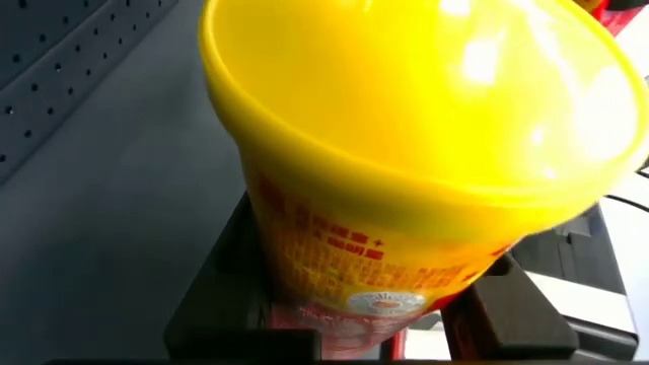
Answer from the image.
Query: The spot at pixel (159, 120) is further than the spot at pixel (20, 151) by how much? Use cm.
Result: 5.0 cm
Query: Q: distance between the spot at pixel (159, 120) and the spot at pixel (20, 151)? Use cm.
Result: 9.9 cm
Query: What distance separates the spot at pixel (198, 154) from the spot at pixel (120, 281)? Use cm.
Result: 11.2 cm
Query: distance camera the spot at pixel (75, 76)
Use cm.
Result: 28.1 cm
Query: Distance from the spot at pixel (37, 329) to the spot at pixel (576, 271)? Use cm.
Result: 57.0 cm
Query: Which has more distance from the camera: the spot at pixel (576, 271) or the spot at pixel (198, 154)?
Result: The spot at pixel (576, 271)
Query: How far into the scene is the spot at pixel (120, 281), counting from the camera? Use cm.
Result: 21.3 cm
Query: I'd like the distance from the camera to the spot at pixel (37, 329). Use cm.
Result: 19.3 cm
